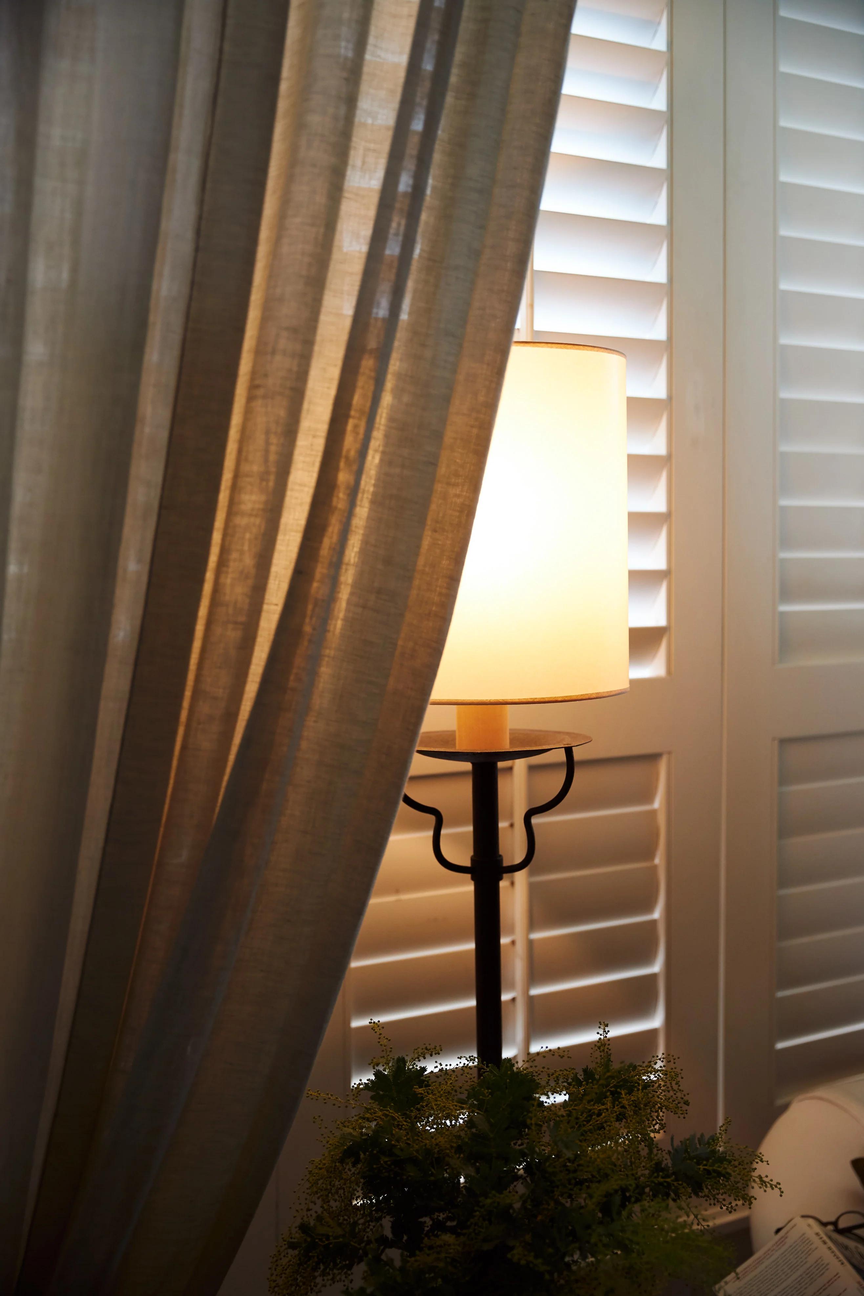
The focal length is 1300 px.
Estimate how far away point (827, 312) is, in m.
1.780
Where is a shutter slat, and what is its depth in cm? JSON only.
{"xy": [424, 924], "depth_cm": 157.4}
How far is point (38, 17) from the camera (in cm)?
98.4
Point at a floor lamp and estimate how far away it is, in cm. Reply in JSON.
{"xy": [533, 602], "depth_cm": 115.1}
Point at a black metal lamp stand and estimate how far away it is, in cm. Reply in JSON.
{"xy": [493, 860], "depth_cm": 127.5}
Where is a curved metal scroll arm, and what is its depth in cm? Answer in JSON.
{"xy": [543, 810], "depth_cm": 133.0}
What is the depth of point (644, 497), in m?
1.680
